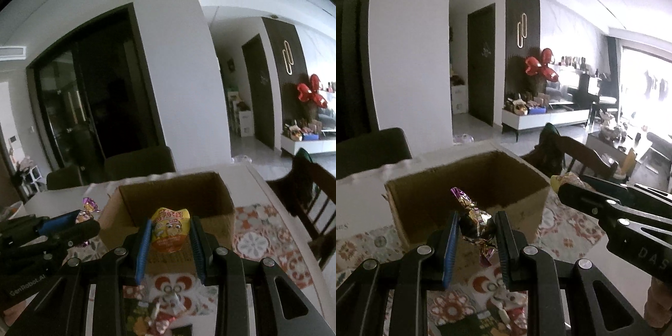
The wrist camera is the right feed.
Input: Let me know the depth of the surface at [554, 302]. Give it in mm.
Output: 47
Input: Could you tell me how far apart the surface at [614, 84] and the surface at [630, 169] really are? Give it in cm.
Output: 333.9
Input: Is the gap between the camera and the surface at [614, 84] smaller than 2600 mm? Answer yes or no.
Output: No
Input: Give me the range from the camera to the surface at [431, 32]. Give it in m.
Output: 0.974
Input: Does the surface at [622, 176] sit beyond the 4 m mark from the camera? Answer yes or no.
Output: No
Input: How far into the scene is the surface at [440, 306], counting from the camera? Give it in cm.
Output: 22.5
